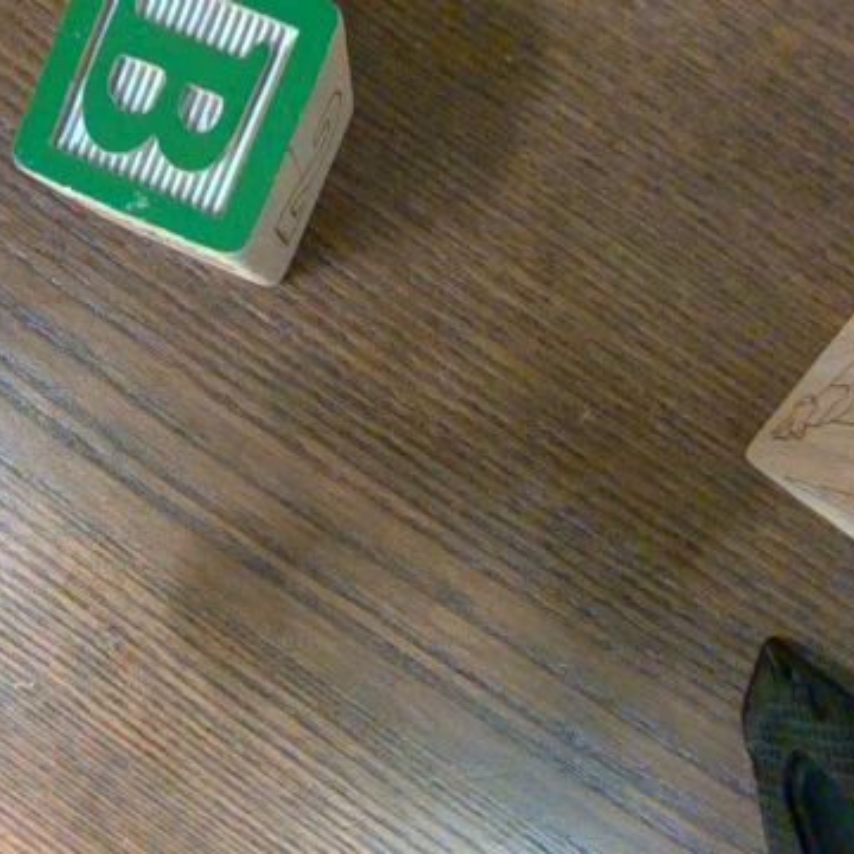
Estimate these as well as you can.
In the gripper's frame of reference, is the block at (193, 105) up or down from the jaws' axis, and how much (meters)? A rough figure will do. It's 0.07 meters up in the gripper's frame.
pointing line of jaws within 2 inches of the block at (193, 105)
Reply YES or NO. NO
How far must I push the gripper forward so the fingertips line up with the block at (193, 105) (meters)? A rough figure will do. 0.03 meters more.
